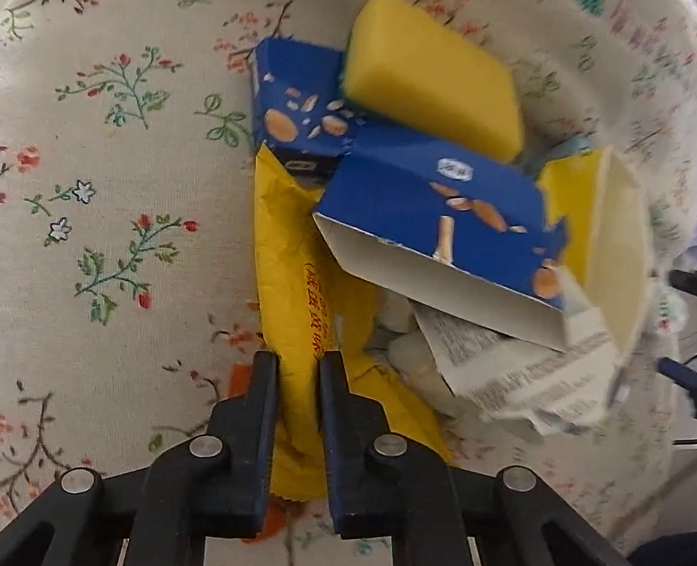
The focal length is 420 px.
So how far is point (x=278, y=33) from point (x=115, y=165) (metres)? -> Roughly 0.114 m.
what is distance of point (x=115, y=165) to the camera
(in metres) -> Roughly 0.147 m.
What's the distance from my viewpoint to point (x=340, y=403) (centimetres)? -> 9.7 cm.
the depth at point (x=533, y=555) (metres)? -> It's 0.053 m away.
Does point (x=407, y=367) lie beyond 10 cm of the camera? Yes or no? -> yes
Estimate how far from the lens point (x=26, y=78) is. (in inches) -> Approximately 5.1 in.
